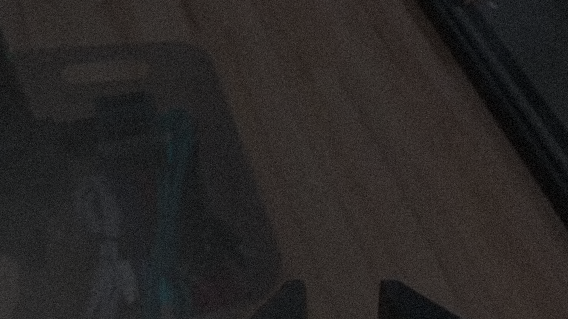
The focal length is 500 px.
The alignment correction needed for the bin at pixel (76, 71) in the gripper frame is 202mm to the left and 21mm up.
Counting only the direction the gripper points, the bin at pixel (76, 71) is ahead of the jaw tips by 343mm.
